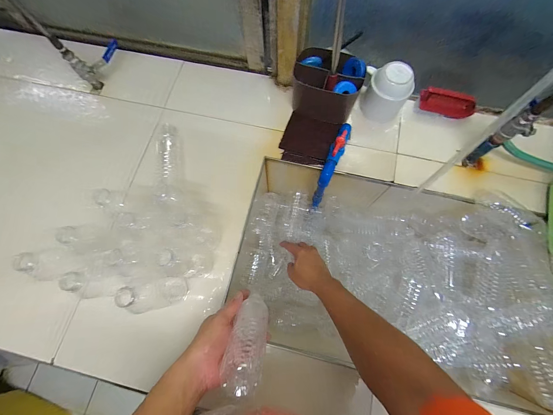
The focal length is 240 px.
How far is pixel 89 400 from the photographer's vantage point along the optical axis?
1.20 m

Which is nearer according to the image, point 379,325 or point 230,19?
point 379,325

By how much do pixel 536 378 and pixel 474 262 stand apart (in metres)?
0.24

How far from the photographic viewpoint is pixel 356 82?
0.53m

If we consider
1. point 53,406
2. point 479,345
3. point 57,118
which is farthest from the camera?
point 53,406

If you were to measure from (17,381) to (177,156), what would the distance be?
1490mm

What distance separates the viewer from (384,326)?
360 mm

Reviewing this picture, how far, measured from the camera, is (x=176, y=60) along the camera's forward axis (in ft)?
2.24

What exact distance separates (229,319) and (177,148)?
0.41 m

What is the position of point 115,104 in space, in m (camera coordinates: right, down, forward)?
(-0.449, -0.288, 0.680)

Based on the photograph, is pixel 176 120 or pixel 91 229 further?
pixel 176 120

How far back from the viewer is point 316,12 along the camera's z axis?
49.2 centimetres

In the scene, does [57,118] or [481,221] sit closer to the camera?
[481,221]

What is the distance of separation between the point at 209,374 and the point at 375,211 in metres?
0.58

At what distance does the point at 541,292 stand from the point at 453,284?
149 mm

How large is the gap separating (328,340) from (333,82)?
584mm

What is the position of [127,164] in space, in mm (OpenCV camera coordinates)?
(-438, -127, 717)

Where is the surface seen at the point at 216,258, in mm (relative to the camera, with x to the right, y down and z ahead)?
(-129, 111, 527)

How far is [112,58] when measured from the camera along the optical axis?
2.113 ft

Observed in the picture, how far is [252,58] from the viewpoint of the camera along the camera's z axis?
2.099 ft

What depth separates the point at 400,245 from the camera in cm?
67.8

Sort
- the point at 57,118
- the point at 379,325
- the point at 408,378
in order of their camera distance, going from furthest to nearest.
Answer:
the point at 57,118, the point at 379,325, the point at 408,378

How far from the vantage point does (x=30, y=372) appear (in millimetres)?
1189
